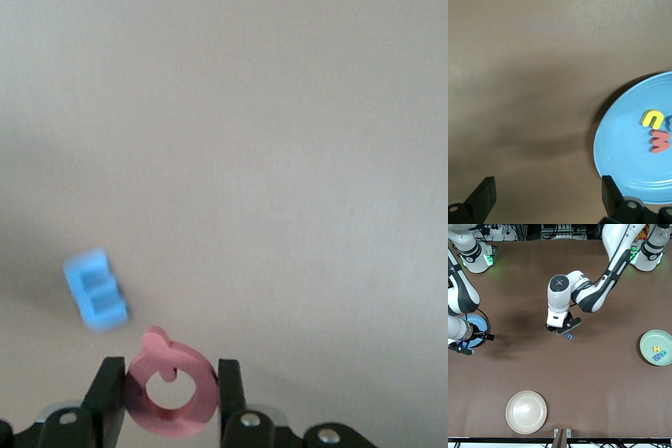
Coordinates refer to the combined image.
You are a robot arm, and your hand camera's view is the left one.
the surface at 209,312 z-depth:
25.1 centimetres
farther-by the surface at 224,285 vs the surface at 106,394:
11.7 centimetres
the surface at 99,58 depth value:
23.4 centimetres
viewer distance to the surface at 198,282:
24.9 centimetres
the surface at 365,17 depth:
25.2 centimetres
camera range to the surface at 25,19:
22.8 centimetres
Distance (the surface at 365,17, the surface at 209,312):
18.5 centimetres
